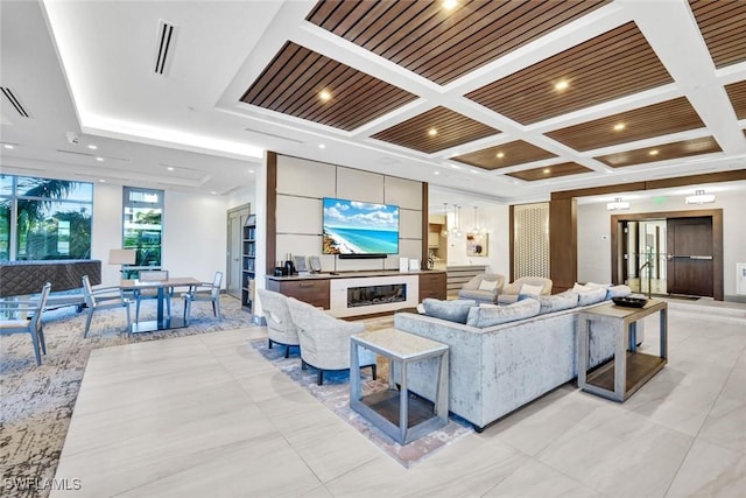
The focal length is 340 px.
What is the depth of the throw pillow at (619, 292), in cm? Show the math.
Edges: (607, 294), (631, 290)
Real size ≈ 31.5 cm
Size in the image = √((631 - 607)² + (294 - 290)²) = 24 px
Depth = focal length × real size / size in the image = 340 × 31.5 / 24 = 446.2 cm
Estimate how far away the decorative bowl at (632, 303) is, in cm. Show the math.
Edges: (611, 298), (647, 302)
Real size ≈ 39.2 cm
Size in the image = √((647 - 611)² + (302 - 298)²) = 36 px
Depth = focal length × real size / size in the image = 340 × 39.2 / 36 = 370.2 cm
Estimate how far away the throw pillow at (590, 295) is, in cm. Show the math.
Edges: (578, 298), (607, 292)
Real size ≈ 33.9 cm
Size in the image = √((607 - 578)² + (298 - 292)²) = 30 px
Depth = focal length × real size / size in the image = 340 × 33.9 / 30 = 384.2 cm
